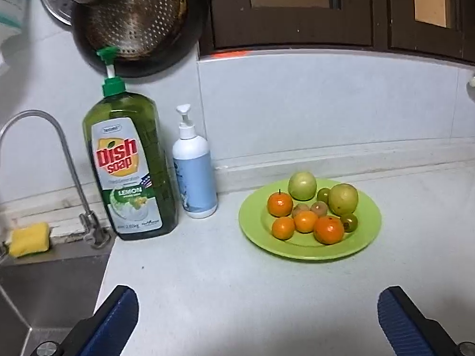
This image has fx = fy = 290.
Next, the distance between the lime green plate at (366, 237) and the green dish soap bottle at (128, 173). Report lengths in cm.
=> 34.8 centimeters
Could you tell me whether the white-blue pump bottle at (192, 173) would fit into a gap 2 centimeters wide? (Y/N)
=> N
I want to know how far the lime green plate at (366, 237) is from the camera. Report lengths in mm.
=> 392 millimeters
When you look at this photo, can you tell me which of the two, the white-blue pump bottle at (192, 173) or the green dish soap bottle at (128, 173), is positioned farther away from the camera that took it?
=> the white-blue pump bottle
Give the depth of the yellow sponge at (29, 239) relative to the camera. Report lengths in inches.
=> 17.3 inches
